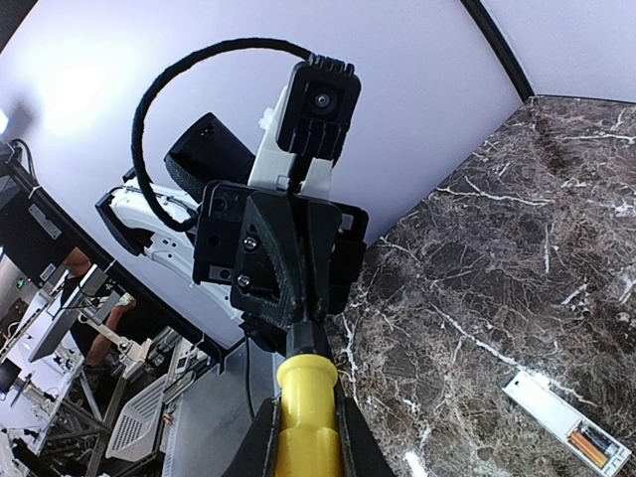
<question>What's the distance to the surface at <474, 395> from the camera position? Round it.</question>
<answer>roughly 32 centimetres</answer>
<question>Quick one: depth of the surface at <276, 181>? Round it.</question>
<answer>roughly 20 centimetres</answer>
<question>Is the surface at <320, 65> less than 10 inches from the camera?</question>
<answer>yes</answer>
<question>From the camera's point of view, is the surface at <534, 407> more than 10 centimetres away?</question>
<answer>yes</answer>
